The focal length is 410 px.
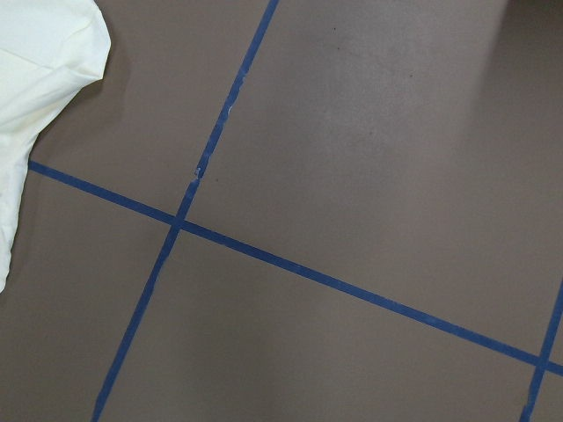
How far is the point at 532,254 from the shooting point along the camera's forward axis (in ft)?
1.394

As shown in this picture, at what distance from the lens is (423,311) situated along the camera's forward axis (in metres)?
0.417

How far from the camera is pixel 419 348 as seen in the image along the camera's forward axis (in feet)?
1.353

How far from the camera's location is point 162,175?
1.419ft

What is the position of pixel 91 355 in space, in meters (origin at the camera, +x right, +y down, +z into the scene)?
(-0.192, 0.147, 0.408)

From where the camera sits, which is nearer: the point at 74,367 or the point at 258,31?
the point at 74,367

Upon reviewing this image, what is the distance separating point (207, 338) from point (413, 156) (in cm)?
28.7

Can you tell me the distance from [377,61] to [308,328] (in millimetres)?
299

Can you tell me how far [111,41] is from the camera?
1.486 ft

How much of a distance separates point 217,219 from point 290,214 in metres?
0.077

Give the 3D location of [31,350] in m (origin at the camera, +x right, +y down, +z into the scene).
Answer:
(-0.253, 0.142, 0.408)

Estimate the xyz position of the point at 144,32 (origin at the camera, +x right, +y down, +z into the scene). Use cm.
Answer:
(-15.4, -19.8, 45.4)

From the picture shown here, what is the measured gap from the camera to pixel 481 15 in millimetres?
458

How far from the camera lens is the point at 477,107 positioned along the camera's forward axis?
44.5 centimetres

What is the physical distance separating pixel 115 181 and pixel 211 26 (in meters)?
0.202

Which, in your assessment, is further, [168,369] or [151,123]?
[151,123]

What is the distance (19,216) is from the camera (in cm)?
42.6

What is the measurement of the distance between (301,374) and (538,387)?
24.0 cm

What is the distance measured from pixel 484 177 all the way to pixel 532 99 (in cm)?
10.5

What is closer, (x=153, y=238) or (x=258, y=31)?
(x=153, y=238)

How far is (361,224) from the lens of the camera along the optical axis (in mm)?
428
